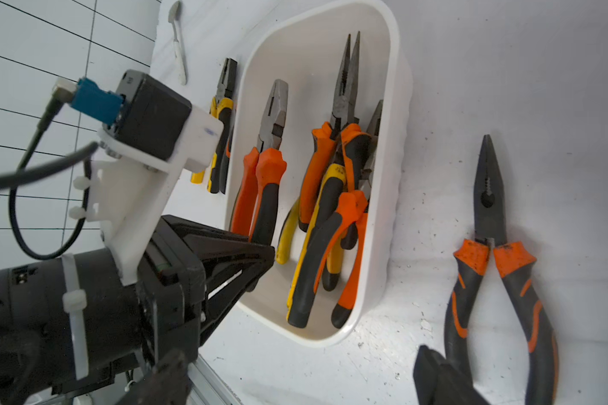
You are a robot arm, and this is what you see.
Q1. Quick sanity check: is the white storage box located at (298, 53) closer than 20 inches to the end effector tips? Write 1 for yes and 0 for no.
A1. 1

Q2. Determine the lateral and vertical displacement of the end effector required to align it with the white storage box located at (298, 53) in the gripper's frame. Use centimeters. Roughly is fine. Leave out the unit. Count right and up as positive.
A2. -1, 9

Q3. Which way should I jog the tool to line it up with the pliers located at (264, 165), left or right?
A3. left

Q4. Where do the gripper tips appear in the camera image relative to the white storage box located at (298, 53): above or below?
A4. below

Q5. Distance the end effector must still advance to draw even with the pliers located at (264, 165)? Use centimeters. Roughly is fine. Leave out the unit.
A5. 15

